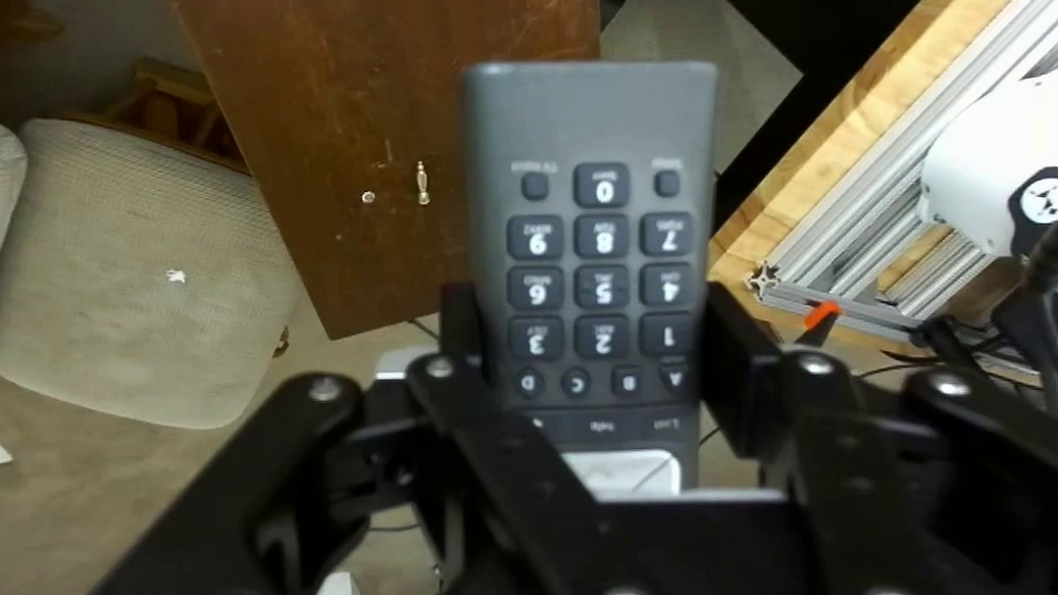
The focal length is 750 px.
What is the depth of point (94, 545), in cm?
230.0
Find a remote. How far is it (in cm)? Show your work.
Position in the image: (587, 132)
Endpoints: (589, 62), (589, 467)
Apparent size = 467 - 62 = 405 px
True size ≈ 8.0 cm
Depth = focal length × true size / apparent size = 750 × 8.0 / 405 = 14.8 cm
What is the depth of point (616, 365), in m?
0.149
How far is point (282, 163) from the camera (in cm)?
78.9
